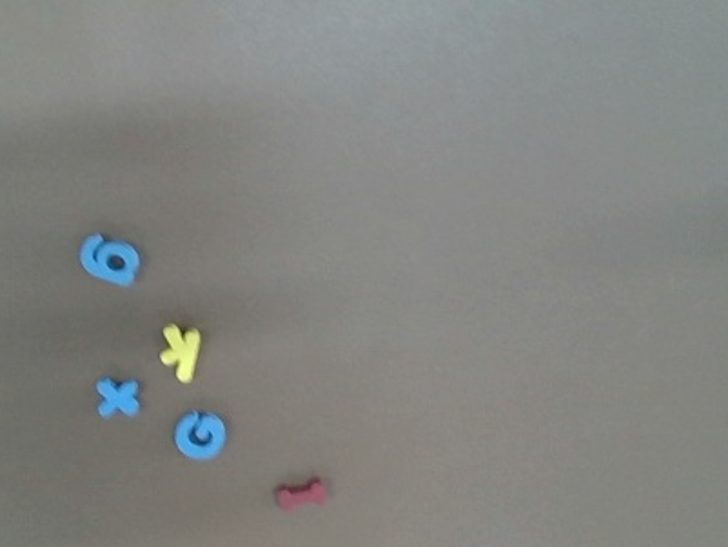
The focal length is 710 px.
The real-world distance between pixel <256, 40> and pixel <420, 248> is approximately 15.5 cm.
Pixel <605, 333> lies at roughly 47.8 cm from the camera.
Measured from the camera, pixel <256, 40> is 39.2 cm away.
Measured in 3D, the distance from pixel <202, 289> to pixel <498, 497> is 25.7 cm.
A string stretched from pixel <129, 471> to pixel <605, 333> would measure 33.0 cm.
